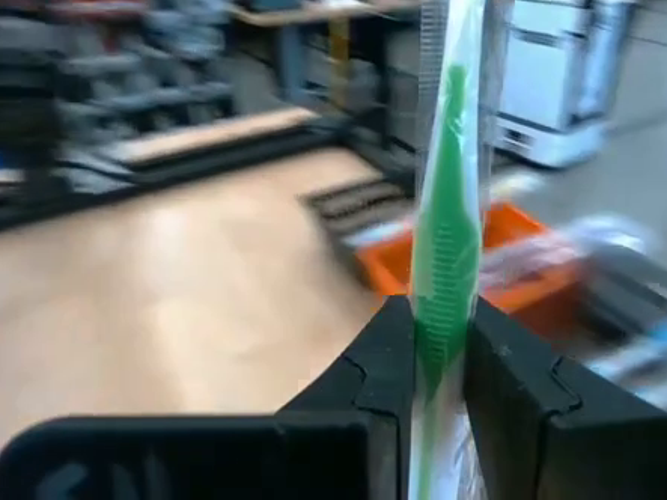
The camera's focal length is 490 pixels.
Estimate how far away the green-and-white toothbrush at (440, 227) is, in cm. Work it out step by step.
Physical size ~ 1.2 cm
Opposite edges: (417, 225), (481, 231)
Size in pixels = sqrt((481 - 417)**2 + (231 - 225)**2) = 64 px
Distance = focal length * physical size / size in pixels = 490 * 1.2 / 64 = 9.2 cm
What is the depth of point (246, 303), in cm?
42.5
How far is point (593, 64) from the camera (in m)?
2.294
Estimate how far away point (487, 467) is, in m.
0.083
